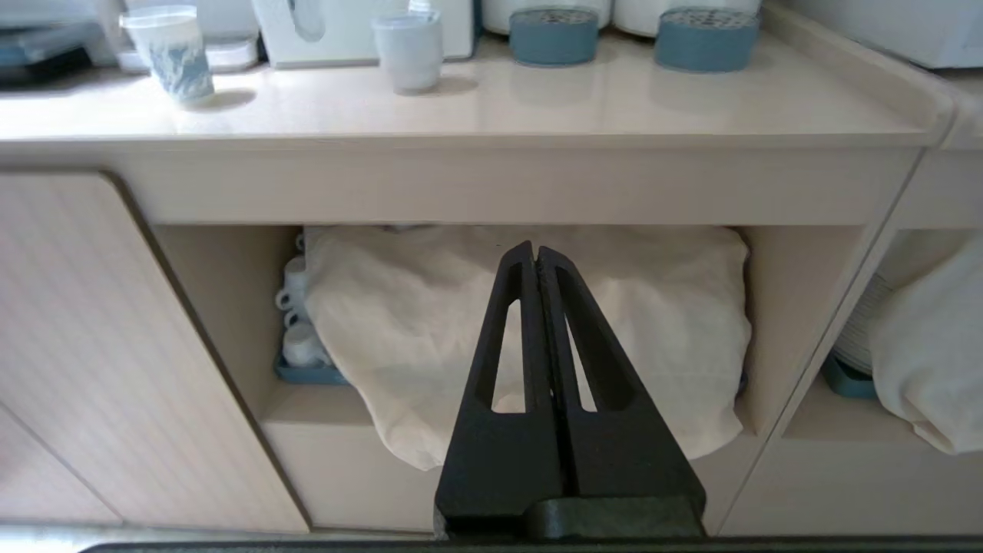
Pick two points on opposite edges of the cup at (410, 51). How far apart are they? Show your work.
Actual size ≈ 7.2 cm
Endpoints: (379, 57), (442, 47)
Size in pixels = √((442 - 379)² + (57 - 47)²) = 64 px
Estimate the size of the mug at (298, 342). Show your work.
Actual size ≈ 7.8 cm
Endpoints: (290, 327), (311, 366)
Size in pixels = √((311 - 290)² + (366 - 327)²) = 44 px
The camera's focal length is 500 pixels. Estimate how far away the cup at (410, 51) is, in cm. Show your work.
Distance = focal length · actual size / size in pixels = 500 · 7.2 / 64 = 56.2 cm
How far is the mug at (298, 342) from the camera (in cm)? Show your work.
Distance = focal length · actual size / size in pixels = 500 · 7.8 / 44 = 88.6 cm
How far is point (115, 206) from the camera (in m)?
0.55
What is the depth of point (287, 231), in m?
0.89
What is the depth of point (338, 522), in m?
1.03
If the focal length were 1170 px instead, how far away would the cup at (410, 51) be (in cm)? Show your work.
Distance = focal length · actual size / size in pixels = 1170 · 7.2 / 64 = 131.6 cm
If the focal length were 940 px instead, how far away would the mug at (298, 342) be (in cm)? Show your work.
Distance = focal length · actual size / size in pixels = 940 · 7.8 / 44 = 166.6 cm
